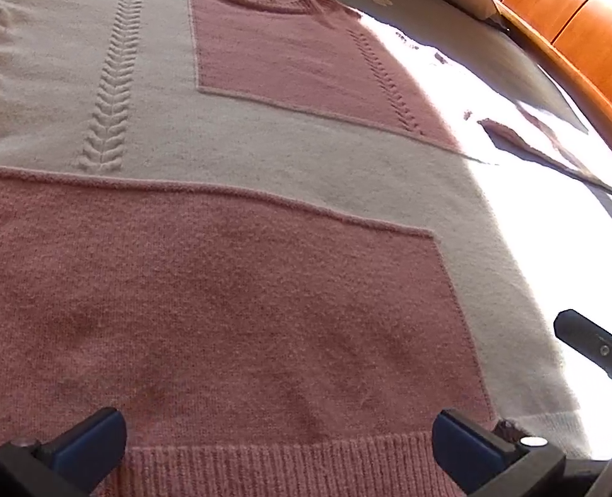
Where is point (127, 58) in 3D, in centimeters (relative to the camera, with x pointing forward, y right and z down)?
(28.8, -11.9, -13.3)

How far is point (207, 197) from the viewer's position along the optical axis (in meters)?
0.23

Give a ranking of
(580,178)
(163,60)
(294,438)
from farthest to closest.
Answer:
(580,178)
(163,60)
(294,438)

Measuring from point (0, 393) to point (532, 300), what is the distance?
12.45 inches

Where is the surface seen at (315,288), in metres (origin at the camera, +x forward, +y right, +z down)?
(0.221, 0.005, 0.019)

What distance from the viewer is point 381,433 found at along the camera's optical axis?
191mm

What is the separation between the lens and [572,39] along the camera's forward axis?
0.92m

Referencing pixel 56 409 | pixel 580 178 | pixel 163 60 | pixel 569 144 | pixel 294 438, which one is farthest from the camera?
pixel 569 144

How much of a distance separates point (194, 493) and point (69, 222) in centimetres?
12.5

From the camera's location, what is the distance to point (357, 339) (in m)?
0.21

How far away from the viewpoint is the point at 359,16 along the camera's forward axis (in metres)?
0.53

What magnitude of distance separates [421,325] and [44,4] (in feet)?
1.18

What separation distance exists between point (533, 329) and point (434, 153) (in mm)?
160

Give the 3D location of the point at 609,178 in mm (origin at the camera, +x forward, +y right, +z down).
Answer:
(624, 476, -123)

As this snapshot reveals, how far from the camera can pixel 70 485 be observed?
7.2cm

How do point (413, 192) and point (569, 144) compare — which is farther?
point (569, 144)

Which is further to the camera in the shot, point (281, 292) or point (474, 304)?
point (474, 304)

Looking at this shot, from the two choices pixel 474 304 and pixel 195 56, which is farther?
pixel 195 56

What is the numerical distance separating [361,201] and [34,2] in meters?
0.30

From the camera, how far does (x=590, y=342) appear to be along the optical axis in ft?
0.71

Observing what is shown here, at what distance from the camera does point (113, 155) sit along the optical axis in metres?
0.22

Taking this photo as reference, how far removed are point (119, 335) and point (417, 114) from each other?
327mm

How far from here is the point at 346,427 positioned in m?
0.19
